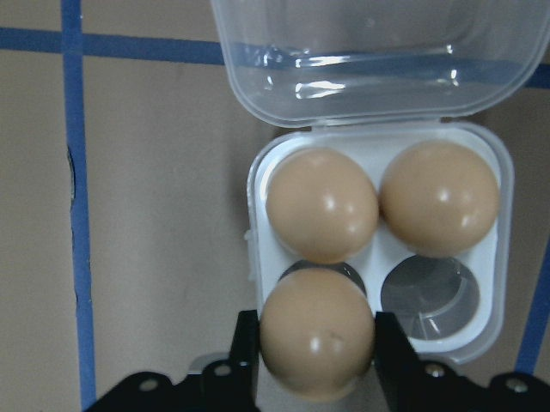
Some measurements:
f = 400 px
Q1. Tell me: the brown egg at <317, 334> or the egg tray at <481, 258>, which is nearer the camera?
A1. The brown egg.

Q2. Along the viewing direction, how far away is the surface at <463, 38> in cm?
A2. About 17.0 cm.

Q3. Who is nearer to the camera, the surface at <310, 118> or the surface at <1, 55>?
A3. The surface at <310, 118>.

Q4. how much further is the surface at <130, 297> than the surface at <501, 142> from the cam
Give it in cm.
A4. About 4.2 cm.

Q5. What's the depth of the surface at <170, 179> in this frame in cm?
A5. About 20.0 cm.

